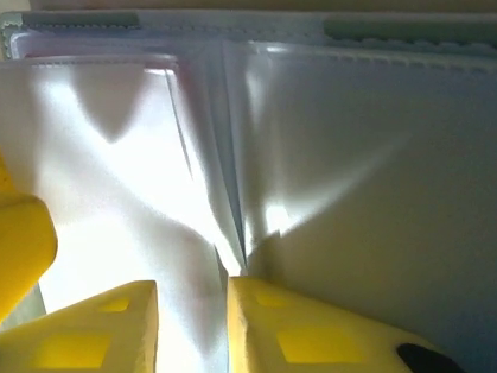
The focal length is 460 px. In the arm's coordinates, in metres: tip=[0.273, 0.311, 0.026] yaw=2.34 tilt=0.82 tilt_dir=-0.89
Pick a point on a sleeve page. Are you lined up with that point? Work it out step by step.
Sleeve page: at (109, 178)
Spot straight below the gripper: (200, 295)
Error right in the image ≈ -0.018 m
Error up in the image ≈ 0.023 m
Image right, in the arm's axes = (cos(yaw), sin(yaw)) = (cos(2.34), sin(2.34)) = (-0.696, 0.718)
Image up, in the arm's axes = (-sin(yaw), cos(yaw)) = (-0.718, -0.696)
Move = error right × image right + error up × image up = -0.018 × (-0.696, 0.718) + 0.023 × (-0.718, -0.696) = (-0.004, -0.029) m
New position = tip + move = (0.273, 0.311) + (-0.004, -0.029) = (0.269, 0.282) m
Length of the move = √((-0.004)² + (-0.029)²) = 0.029 m
Lined up (within 0.02 m)? 0.029 ≥ 0.02, so no
